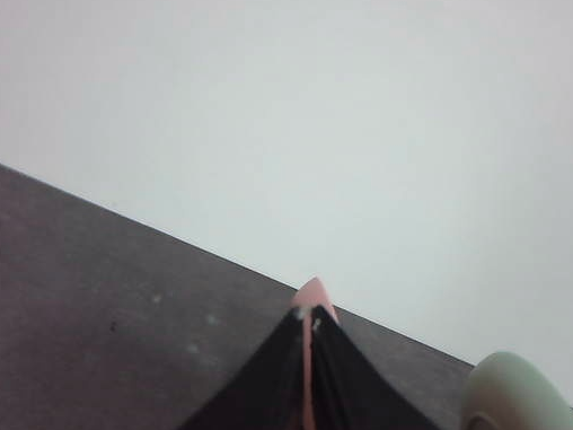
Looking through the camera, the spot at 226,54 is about 68.4 centimeters away.
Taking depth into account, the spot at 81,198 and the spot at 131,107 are 14.6 centimeters apart.
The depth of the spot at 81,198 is 72.6 centimeters.
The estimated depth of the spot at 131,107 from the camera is 69.4 centimeters.
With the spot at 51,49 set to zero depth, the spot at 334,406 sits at -58.4 centimeters.
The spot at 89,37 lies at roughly 66.7 centimeters from the camera.
